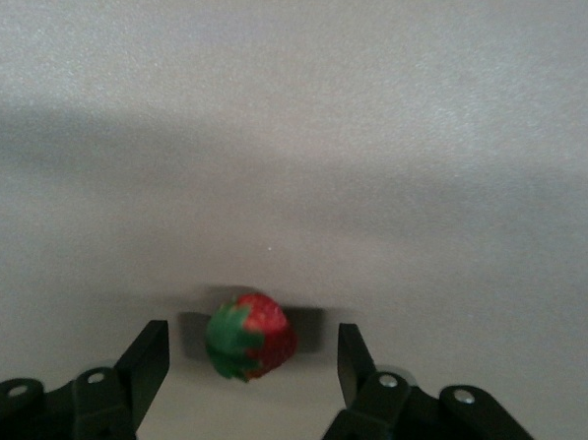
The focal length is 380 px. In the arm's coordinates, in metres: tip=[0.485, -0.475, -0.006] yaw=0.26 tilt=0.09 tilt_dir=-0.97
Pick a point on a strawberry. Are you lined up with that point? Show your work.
Strawberry: at (250, 336)
Where the gripper would land: (252, 352)
Offset right in the image: about 0.001 m
Offset up in the image: about 0.019 m
Image right, in the arm's axes = (cos(yaw), sin(yaw)) = (cos(0.26), sin(0.26)) = (0.966, 0.257)
Image up, in the arm's axes = (-sin(yaw), cos(yaw)) = (-0.257, 0.966)
Move = offset right * image right + offset up * image up = 0.001 * (0.966, 0.257) + 0.019 * (-0.257, 0.966) = (-0.004, 0.019) m
Goal = tip + move = (0.485, -0.475) + (-0.004, 0.019) = (0.481, -0.456) m
Length of the move = sqrt((-0.004)^2 + 0.019^2) = 0.019 m
Lined up (within 0.02 m)? 0.019 < 0.02, so yes
